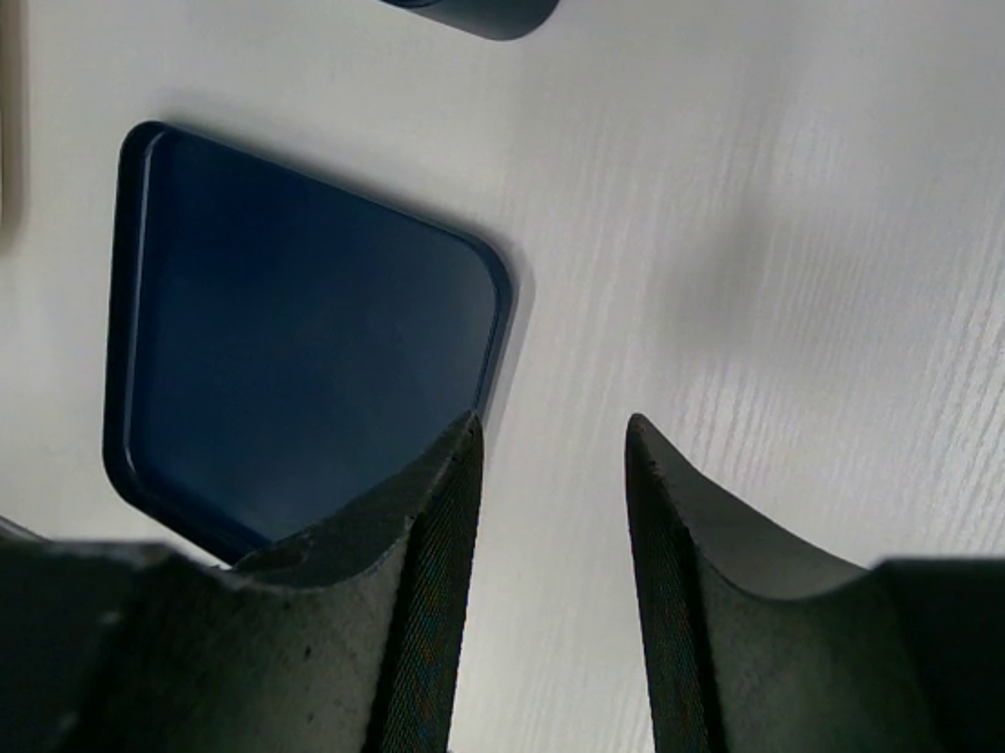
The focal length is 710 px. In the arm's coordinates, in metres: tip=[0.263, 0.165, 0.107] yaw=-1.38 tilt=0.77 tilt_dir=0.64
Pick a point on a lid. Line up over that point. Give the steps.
Lid: at (305, 331)
Where the gripper would land: (666, 349)
Offset right in the image ≈ -0.150 m
Offset up in the image ≈ -0.005 m (measured in the arm's xy plane; from this camera angle, the point appears above the landing spot)
Image right, in the arm's axes = (cos(yaw), sin(yaw)) = (cos(-1.38), sin(-1.38)) = (0.190, -0.982)
Image up, in the arm's axes = (-sin(yaw), cos(yaw)) = (0.982, 0.190)
Move = offset right × image right + offset up × image up = -0.150 × (0.190, -0.982) + (-0.005) × (0.982, 0.190) = (-0.033, 0.146) m
New position = tip + move = (0.263, 0.165) + (-0.033, 0.146) = (0.230, 0.311) m
Distance to move = √((-0.033)² + 0.146²) = 0.150 m
Already lined up (within 0.02 m)? 0.150 ≥ 0.02, so no
